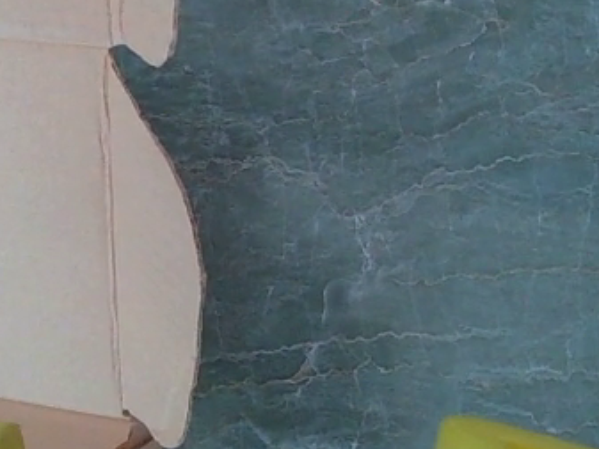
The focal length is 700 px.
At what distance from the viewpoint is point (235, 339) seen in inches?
8.90

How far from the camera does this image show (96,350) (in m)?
0.173

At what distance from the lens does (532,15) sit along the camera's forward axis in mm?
234

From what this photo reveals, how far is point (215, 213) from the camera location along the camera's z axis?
22.9 centimetres

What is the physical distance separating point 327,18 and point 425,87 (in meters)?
0.040

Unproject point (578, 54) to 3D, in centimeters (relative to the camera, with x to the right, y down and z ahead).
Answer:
(9.0, -5.6, 23.3)

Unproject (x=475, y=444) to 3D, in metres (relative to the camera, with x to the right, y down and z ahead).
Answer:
(0.020, 0.026, 0.085)

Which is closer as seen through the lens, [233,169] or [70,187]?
[70,187]

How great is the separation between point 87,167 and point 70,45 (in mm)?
27

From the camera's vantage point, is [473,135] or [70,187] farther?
[473,135]

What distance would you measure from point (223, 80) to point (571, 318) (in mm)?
135

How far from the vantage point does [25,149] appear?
145mm

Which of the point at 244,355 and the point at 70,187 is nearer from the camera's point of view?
the point at 70,187

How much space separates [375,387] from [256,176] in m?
0.077

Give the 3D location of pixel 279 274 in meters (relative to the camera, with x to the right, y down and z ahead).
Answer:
(-0.007, 0.016, 0.228)

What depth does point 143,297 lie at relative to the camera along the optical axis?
0.502 ft

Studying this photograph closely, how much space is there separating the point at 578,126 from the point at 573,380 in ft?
0.261

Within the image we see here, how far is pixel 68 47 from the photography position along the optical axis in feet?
0.432

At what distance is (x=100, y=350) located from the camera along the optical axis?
6.79 inches

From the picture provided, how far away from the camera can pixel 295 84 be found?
0.233m
